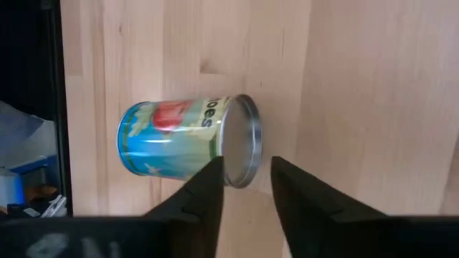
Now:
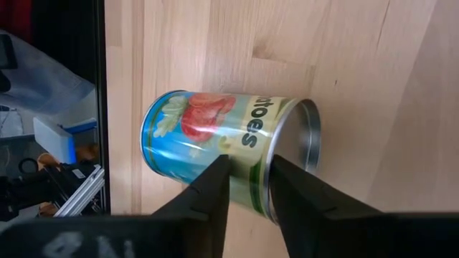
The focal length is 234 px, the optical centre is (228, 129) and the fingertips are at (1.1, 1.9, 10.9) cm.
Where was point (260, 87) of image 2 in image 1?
[209, 94]
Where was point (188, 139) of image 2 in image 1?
[160, 132]
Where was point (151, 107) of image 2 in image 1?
[124, 116]
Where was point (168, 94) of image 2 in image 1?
[137, 105]
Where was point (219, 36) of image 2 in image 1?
[172, 58]
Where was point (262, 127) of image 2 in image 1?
[215, 114]
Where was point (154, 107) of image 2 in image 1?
[127, 114]
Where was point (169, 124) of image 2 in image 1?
[142, 124]
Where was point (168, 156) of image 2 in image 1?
[143, 155]
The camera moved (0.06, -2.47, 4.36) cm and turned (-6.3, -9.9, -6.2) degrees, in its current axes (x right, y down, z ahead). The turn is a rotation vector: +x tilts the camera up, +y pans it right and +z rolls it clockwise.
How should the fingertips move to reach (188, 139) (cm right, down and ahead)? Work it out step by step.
Same point in image 1: (160, 132)
Lens distortion: small
With the camera's turn undone = (160, 132) rotated by (6.3, 9.9, 6.2) degrees = (203, 101)
Parallax in y = 101 - 139 = -38 px
Pixels from centre = 101 - 129 = -28 px
Depth = (focal length * move down - pixels from centre * move ahead) / parallax = (234 * (-2.47) - (-28) * 4.36) / (-38) = (-577.98 - (-122.08)) / (-38) = -455.9 / (-38) = 12.0 cm
Right of the camera = (x - centre x) * depth / focal length = (188 - 228) * 12.0 / 234 = -2.1 cm
Down from the camera = (y - centre y) * depth / focal length = (139 - 129) * 12.0 / 234 = 0.5 cm
From the fingertips = (right, down, depth) - fingertips = (-2.1, 0.5, 12.0) - (1.1, 1.9, 10.9) = (-3.2, -1.4, 1.1) cm
Between the fingers? maybe
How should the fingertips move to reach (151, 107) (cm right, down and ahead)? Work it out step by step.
Same point in image 1: (124, 116)
Lens distortion: small
With the camera's turn undone = (124, 116) rotated by (6.3, 9.9, 6.2) degrees = (171, 83)
Parallax in y = 83 - 107 = -24 px
Pixels from centre = 83 - 129 = -46 px
Depth = (focal length * move down - pixels from centre * move ahead) / parallax = (234 * (-2.47) - (-46) * 4.36) / (-24) = (-577.98 - (-200.56)) / (-24) = -377.42 / (-24) = 15.7 cm
Right of the camera = (x - centre x) * depth / focal length = (151 - 228) * 15.7 / 234 = -5.2 cm
Down from the camera = (y - centre y) * depth / focal length = (107 - 129) * 15.7 / 234 = -1.5 cm
From the fingertips = (right, down, depth) - fingertips = (-5.2, -1.5, 15.7) - (1.1, 1.9, 10.9) = (-6.3, -3.4, 4.8) cm
Between the fingers? no
